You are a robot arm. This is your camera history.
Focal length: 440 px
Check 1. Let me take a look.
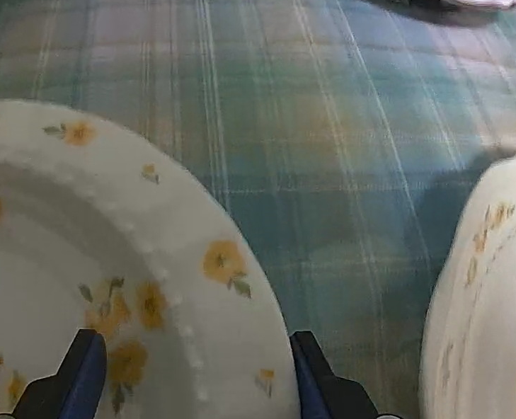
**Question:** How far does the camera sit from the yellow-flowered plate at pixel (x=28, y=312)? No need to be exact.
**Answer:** Around 5 inches.

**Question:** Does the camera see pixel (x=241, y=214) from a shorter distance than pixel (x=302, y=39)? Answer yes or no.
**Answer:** Yes.

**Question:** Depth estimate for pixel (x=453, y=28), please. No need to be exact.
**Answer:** Around 9 inches.

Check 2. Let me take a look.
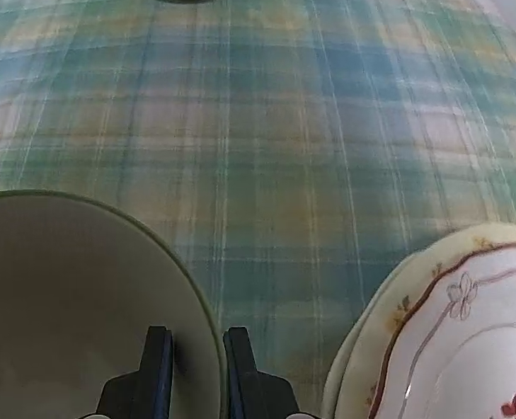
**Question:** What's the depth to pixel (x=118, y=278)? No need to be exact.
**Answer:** Around 5 inches.

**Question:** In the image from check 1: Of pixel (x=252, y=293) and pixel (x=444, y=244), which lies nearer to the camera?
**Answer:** Pixel (x=252, y=293).

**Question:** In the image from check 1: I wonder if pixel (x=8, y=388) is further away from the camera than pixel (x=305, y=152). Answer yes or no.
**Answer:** No.

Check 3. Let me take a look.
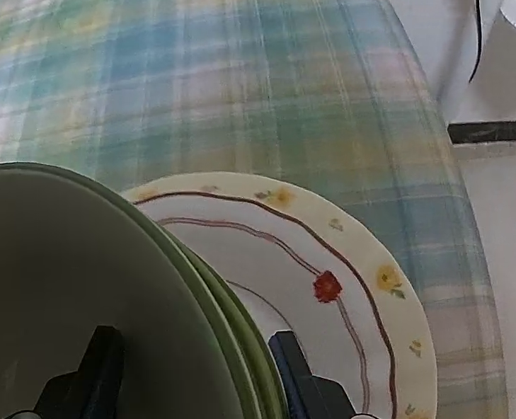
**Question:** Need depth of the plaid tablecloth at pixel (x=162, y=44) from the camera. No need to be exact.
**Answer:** Around 13 inches.

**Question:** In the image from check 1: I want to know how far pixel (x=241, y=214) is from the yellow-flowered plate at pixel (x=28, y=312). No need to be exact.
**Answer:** Around 3 inches.

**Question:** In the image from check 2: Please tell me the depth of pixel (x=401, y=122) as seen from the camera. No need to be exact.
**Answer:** Around 11 inches.

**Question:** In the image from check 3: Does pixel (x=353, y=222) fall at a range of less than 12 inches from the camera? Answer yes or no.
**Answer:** Yes.

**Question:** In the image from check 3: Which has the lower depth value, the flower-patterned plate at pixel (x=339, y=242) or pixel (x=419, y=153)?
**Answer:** The flower-patterned plate at pixel (x=339, y=242).

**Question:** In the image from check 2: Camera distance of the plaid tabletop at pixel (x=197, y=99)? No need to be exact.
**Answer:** Around 11 inches.

